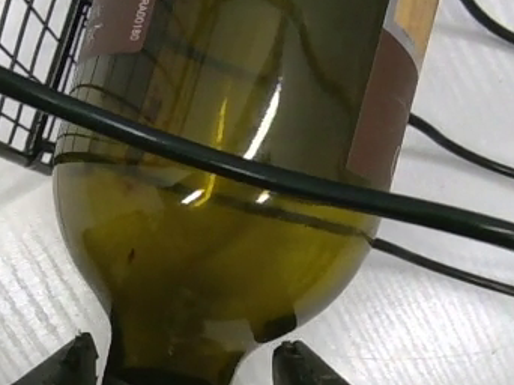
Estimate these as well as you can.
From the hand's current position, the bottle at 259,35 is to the right.
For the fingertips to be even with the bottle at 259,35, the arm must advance 0.02 meters.
